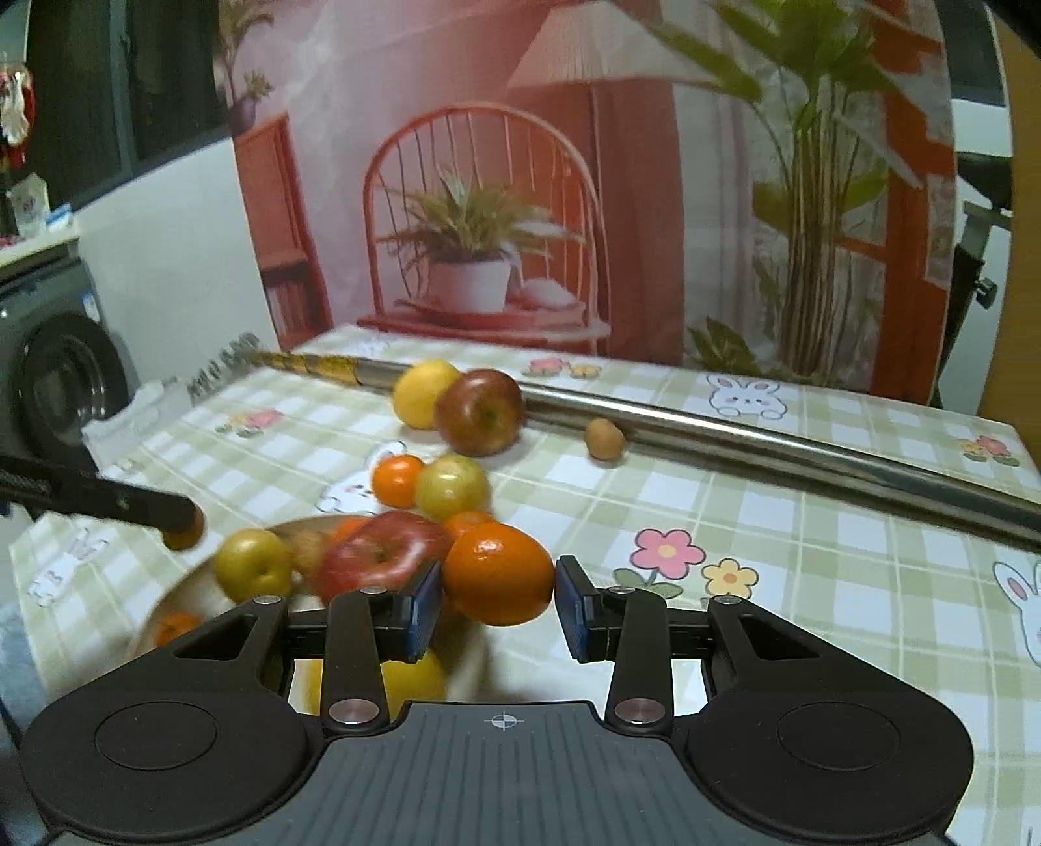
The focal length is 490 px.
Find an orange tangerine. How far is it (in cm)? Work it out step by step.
Position in the image: (498, 574)
Opposite edges: (494, 627), (502, 523)
Apparent span = sqrt((502 - 494)**2 + (627 - 523)**2) = 104 px
True span ~ 3.1 cm
Distance from the camera = focal length * true span / apparent span = 490 * 3.1 / 104 = 14.6 cm
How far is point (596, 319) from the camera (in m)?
0.688
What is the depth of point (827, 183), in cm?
42.4
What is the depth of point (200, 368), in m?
1.344
